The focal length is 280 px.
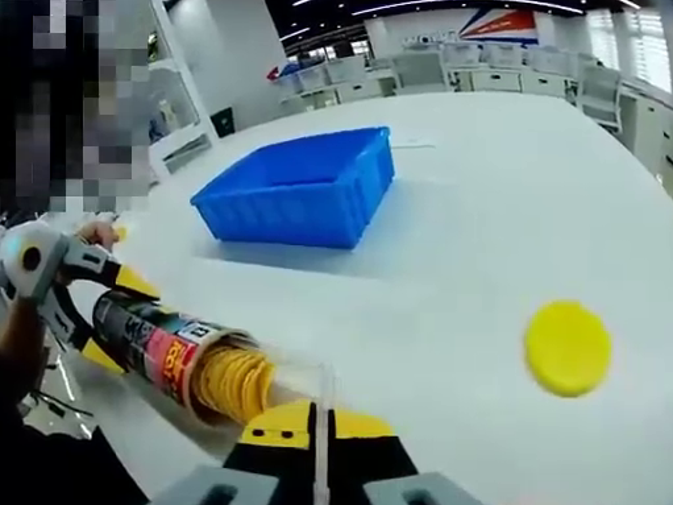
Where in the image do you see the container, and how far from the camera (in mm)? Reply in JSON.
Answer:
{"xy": [153, 338], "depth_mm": 149}

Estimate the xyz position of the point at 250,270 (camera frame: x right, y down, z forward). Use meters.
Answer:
(-0.094, 0.020, 0.295)

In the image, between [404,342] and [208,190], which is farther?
[208,190]

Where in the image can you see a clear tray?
(308, 388)

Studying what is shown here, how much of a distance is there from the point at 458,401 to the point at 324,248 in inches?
7.77

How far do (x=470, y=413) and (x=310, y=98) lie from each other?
288.6 cm

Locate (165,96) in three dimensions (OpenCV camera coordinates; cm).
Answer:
(-82.5, -79.0, 102.4)

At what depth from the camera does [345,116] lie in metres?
0.788

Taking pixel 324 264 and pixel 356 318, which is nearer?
pixel 356 318

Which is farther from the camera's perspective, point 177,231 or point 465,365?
point 177,231

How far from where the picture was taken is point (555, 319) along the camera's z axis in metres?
0.147

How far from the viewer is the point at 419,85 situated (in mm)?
1947

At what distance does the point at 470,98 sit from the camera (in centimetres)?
69.5

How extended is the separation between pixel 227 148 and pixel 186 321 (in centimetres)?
98.4

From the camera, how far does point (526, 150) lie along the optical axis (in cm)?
35.2

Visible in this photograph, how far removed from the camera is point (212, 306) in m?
0.266

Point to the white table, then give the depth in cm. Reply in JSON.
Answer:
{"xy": [477, 215], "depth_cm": 26.4}

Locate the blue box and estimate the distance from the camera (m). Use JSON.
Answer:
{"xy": [304, 190], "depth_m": 0.239}

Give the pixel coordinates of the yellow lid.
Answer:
(568, 348)

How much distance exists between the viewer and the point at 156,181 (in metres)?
0.999

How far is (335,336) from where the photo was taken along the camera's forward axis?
0.661 feet

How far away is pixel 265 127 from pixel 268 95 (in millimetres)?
1964
